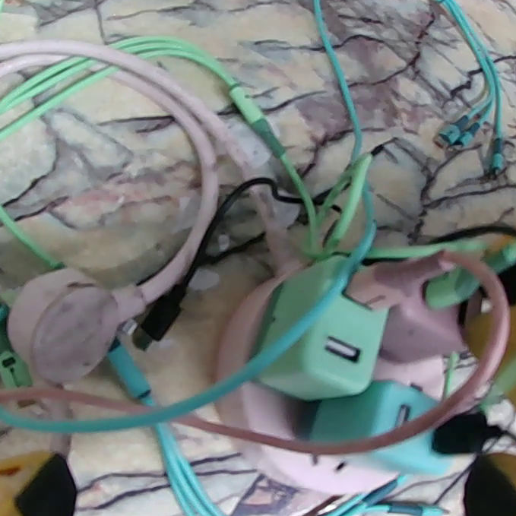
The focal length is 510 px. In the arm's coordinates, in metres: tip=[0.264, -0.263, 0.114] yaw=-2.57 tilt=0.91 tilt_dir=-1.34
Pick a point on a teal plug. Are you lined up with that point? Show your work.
Teal plug: pixel (388, 403)
Where the gripper would land, going straight down: (139, 443)
Gap right in the image ~ 0.068 m
Gap up in the image ~ 0.015 m
Image right, in the arm's axes = (cos(yaw), sin(yaw)) = (cos(-2.57), sin(-2.57)) = (-0.841, -0.541)
Image up, in the arm's axes = (-sin(yaw), cos(yaw)) = (0.541, -0.841)
Move = gap right * image right + gap up * image up = 0.068 * (-0.841, -0.541) + 0.015 * (0.541, -0.841) = (-0.049, -0.049) m
Goal = tip + move = (0.264, -0.263) + (-0.049, -0.049) = (0.215, -0.312) m
Distance to move = sqrt((-0.049)**2 + (-0.049)**2) = 0.069 m
Lined up (within 0.02 m)? 0.069 >= 0.02, so no
